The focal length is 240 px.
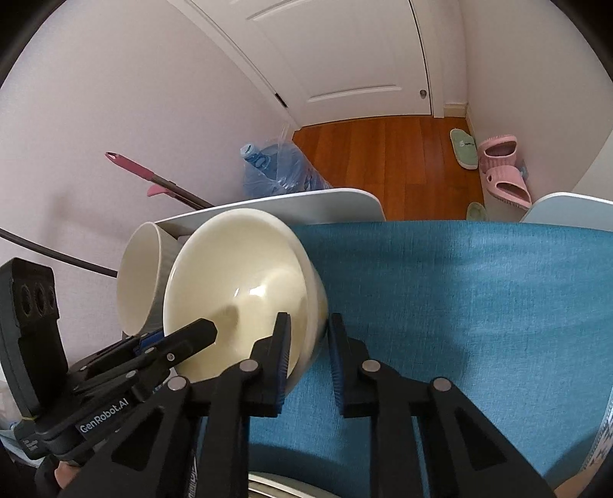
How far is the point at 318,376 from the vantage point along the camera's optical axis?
0.14 meters

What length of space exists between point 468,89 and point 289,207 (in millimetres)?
1126

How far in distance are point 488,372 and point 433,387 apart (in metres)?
0.07

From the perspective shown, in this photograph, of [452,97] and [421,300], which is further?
[452,97]

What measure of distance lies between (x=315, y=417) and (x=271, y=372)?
0.284ft

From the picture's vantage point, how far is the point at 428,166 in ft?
2.79

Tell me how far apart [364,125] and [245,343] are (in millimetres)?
1228

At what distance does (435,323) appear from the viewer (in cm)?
11.8

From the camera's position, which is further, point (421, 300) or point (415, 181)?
point (415, 181)

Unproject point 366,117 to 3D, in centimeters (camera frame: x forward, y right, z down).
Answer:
(103.7, 30.7, -74.7)

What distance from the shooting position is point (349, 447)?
11.4 cm

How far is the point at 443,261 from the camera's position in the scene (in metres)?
0.12

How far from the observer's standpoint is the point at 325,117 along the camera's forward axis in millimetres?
1114

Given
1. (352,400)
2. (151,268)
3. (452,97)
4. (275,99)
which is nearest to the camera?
(352,400)

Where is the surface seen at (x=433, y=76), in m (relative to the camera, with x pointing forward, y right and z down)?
(0.661, 0.538, -0.787)

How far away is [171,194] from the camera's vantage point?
0.43 meters

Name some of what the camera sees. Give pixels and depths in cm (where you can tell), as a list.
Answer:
- blue water jug [271,172]
- blue cloth [460,291]: 11.5 cm
- table [306,203]: 14.6 cm
- white door [345,49]

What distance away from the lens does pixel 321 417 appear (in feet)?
0.42
